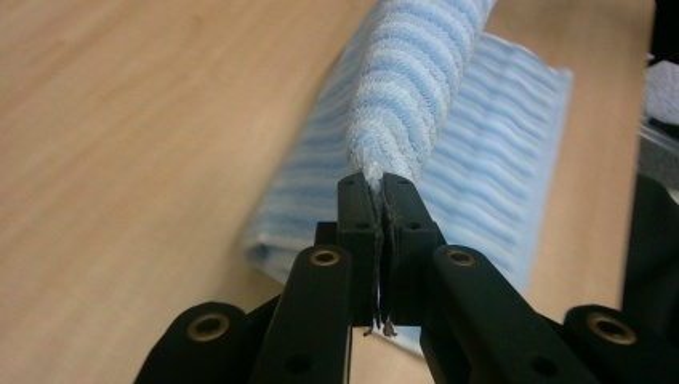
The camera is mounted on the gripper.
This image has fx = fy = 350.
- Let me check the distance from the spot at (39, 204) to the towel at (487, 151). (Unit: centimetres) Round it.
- Roughly 29 cm.
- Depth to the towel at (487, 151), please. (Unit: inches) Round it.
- It's 10 in away.
